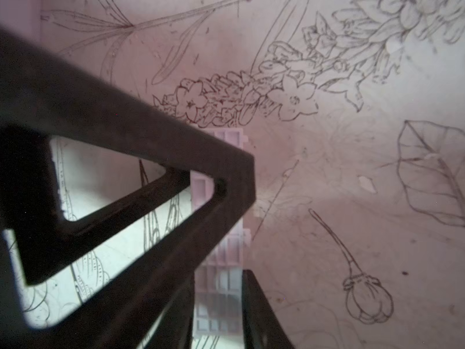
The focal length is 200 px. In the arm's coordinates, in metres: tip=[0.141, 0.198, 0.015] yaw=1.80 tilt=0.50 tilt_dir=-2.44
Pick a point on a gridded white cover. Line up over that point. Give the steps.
Gridded white cover: pixel (217, 311)
Where the gripper would land: (219, 281)
Gap right in the picture ≈ -0.001 m
Gap up in the picture ≈ -0.016 m
Picture right, in the arm's axes = (cos(yaw), sin(yaw)) = (cos(1.80), sin(1.80)) = (-0.227, 0.974)
Picture up, in the arm's axes = (-sin(yaw), cos(yaw)) = (-0.974, -0.227)
Move = gap right · picture right + gap up · picture up = -0.001 · (-0.227, 0.974) + (-0.016) · (-0.974, -0.227) = (0.016, 0.003) m
Goal = tip + move = (0.141, 0.198) + (0.016, 0.003) = (0.157, 0.201) m
Distance to move = √(0.016² + 0.003²) = 0.016 m
Lined up before moving (within 0.02 m)? 0.016 < 0.02, so yes
